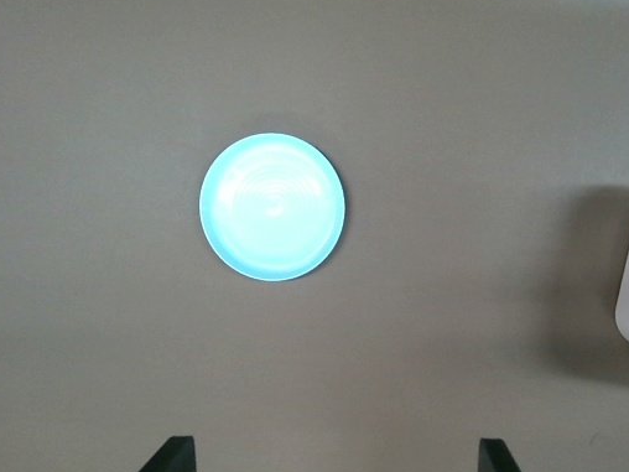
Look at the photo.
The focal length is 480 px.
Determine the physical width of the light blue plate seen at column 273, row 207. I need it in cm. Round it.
19 centimetres

